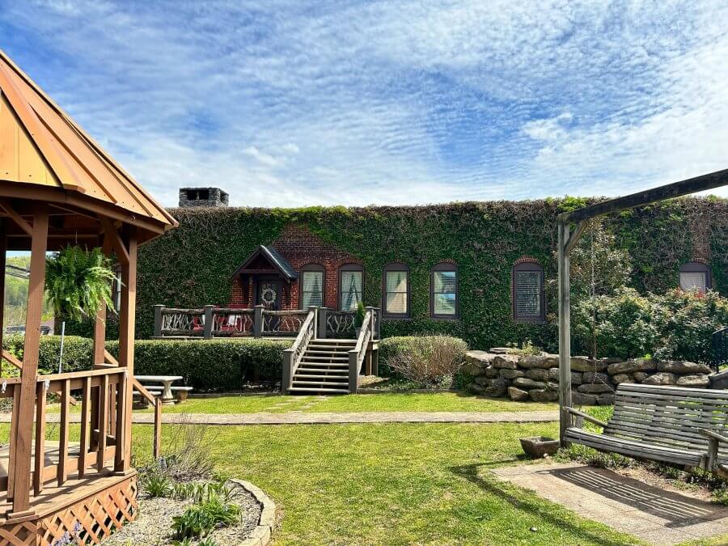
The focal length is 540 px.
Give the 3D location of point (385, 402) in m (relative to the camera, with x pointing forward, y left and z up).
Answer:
(12.59, -0.50, -2.99)

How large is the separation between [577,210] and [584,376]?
6.13m

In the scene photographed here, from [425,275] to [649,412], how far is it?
46.5ft

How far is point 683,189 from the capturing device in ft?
20.3

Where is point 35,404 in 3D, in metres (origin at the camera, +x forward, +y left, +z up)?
(4.70, 2.83, -1.13)

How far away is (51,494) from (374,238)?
17.3m

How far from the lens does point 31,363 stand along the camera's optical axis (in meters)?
4.50

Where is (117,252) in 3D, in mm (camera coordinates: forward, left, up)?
(5902, 2673, 219)

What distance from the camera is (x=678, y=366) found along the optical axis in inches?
465

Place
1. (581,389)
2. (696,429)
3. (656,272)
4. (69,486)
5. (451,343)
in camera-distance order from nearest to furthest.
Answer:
(69,486), (696,429), (581,389), (451,343), (656,272)

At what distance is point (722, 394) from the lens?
6156 mm

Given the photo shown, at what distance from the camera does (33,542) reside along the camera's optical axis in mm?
4234

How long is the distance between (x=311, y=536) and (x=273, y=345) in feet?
34.7

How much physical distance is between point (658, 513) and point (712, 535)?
25.5 inches

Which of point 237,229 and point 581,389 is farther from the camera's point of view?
point 237,229

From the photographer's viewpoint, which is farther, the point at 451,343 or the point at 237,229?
the point at 237,229

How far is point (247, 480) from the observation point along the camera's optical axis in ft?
21.5

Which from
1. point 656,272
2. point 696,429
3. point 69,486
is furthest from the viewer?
point 656,272

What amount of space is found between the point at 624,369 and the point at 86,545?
439 inches

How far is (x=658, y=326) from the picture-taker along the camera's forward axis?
12.7 m

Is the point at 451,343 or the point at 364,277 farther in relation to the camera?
the point at 364,277

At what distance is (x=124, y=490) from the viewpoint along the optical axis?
5.24 m

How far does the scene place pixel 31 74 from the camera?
6.20 meters
